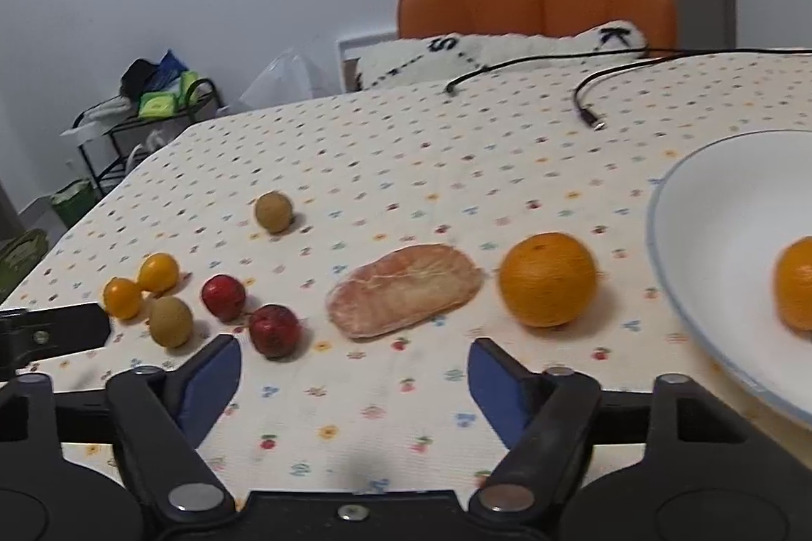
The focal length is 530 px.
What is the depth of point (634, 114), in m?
0.366
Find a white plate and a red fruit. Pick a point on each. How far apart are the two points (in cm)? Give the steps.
White plate: at (746, 196), depth ~ 22.0 cm
Red fruit: at (272, 327), depth ~ 23.9 cm
Gap in the image plane ~ 24.8 cm
Depth gap = 23.9 - 22.0 = 1.9 cm
Distance = sqrt(gap in the image plane**2 + depth gap**2) = sqrt(24.8**2 + 1.9**2) = 24.9 cm
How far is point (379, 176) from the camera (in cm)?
37.6
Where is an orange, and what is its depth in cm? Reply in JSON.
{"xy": [549, 276], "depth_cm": 20.1}
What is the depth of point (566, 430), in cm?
7.2
